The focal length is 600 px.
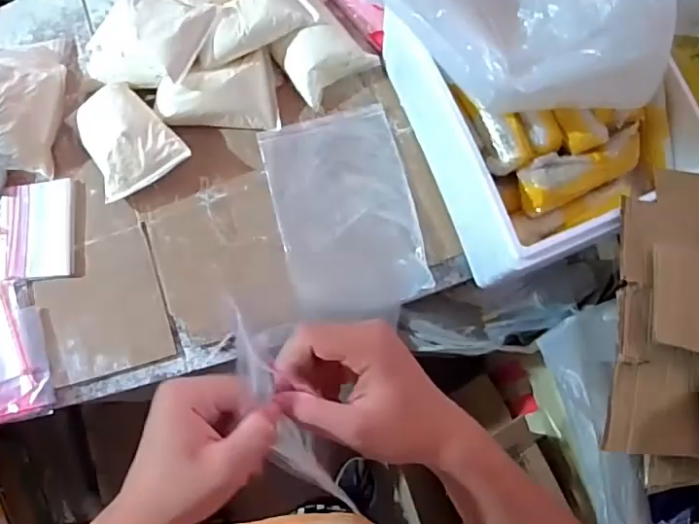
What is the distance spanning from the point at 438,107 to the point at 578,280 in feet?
1.464

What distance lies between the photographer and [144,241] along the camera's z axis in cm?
96.2

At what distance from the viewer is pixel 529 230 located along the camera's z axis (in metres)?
0.865

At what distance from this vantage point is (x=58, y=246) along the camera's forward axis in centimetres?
92.5

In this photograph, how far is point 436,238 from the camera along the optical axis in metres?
0.976

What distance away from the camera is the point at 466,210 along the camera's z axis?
35.78 inches

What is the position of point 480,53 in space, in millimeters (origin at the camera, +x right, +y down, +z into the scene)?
(181, -257, 728)

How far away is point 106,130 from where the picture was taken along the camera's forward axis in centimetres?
93.3

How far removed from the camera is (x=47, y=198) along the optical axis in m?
0.935

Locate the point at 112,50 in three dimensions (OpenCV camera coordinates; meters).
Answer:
(-0.409, -0.378, 0.953)

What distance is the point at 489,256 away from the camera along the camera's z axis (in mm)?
864

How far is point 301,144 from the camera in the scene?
98.1cm

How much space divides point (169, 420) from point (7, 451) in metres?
1.343

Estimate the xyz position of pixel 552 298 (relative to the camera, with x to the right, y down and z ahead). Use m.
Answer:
(0.376, 0.070, 1.049)
